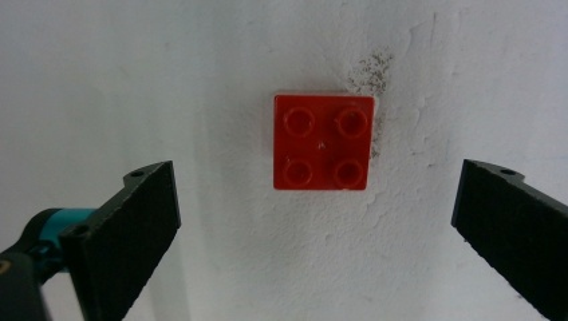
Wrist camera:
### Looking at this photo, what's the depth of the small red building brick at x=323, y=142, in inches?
3.7 inches

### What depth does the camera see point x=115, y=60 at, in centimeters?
12.3 centimeters

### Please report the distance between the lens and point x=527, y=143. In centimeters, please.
13.9 centimeters

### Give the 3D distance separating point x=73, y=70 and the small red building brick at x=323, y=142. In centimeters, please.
11.3 centimeters

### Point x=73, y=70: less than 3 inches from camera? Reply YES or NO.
NO

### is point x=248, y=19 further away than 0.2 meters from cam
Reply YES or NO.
NO

